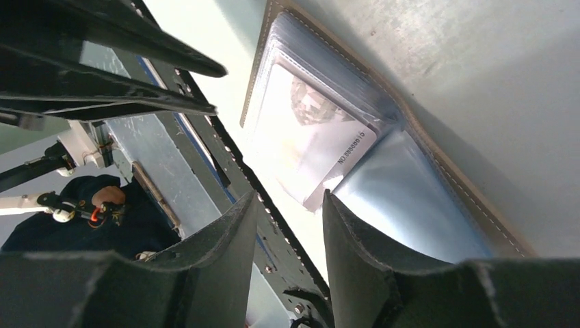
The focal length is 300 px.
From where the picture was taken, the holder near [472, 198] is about 120 millimeters away.
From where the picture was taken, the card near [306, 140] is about 142 millimeters away.
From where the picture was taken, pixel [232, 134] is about 248 millimeters away.
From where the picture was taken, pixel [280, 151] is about 159 millimeters away.
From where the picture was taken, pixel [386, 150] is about 120 millimeters away.
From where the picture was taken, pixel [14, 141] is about 1489 millimeters away.
